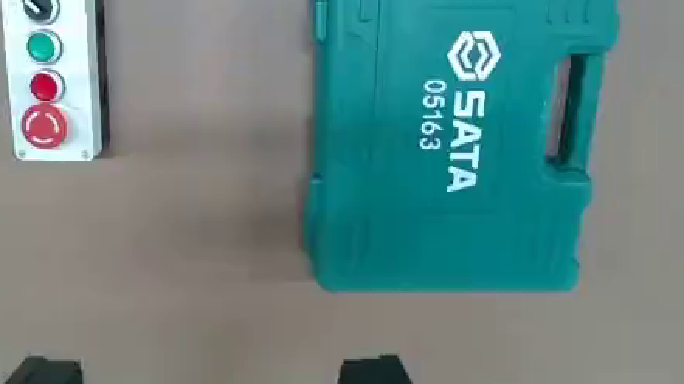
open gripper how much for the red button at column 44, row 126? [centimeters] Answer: 3.8
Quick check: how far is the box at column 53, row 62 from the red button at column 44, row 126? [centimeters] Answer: 5.4
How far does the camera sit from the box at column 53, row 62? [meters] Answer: 0.507
